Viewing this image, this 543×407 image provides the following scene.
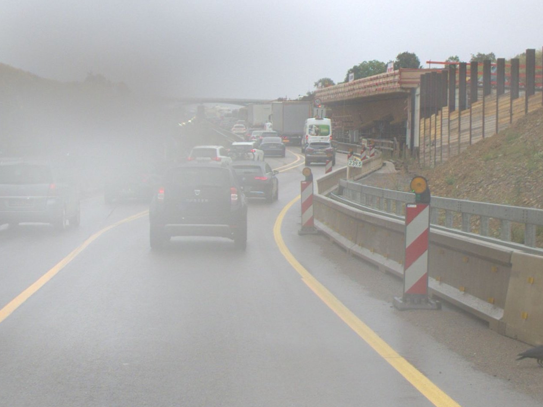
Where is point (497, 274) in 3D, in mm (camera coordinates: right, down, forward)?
(2502, 790, 16485)

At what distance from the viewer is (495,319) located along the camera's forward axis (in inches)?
652

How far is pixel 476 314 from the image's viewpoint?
16555mm

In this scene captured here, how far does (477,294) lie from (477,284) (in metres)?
0.13

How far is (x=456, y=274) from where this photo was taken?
16693 mm

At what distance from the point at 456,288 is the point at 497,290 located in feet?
1.49

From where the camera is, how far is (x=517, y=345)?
13.7m

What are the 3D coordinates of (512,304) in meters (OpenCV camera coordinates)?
(2.42, 1.01, 14.96)

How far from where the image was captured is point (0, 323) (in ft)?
47.8

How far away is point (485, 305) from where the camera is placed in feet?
54.4

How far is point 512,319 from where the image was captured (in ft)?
46.5

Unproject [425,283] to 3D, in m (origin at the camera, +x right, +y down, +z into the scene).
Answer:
(1.73, 0.89, 16.69)

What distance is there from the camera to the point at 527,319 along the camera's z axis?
13.7m

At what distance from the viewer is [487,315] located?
16.6 meters
